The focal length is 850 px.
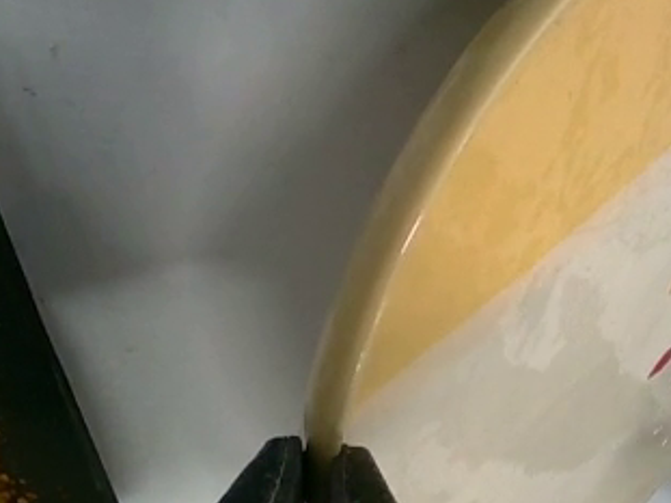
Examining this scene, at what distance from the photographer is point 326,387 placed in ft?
0.445

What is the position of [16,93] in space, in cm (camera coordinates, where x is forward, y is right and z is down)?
(15.2, -5.6, -2.7)

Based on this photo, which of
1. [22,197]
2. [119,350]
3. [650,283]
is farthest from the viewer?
[650,283]

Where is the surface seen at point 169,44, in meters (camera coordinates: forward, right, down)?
(0.161, -0.030, -0.037)

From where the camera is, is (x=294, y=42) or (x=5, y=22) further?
(x=294, y=42)

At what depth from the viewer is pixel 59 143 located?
0.522ft

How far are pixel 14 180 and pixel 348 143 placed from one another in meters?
0.069

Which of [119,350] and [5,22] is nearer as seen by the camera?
[5,22]

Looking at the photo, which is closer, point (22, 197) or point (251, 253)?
point (22, 197)

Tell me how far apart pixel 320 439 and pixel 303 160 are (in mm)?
68

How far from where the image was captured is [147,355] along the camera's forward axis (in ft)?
0.614

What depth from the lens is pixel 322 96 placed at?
0.179 meters

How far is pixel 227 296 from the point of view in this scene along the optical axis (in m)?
0.190

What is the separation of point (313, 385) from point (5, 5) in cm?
8.1

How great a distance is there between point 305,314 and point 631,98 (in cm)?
9.0

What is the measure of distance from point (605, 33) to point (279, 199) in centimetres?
7.6

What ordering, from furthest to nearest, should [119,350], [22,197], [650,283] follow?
1. [650,283]
2. [119,350]
3. [22,197]

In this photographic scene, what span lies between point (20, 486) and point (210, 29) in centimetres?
9.6

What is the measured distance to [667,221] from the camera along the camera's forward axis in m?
0.233

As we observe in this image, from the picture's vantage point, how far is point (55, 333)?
17.5 centimetres

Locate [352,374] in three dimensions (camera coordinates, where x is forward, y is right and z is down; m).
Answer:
(0.136, 0.003, 0.020)

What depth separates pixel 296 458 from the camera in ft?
0.440

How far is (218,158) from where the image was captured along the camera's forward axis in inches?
6.88
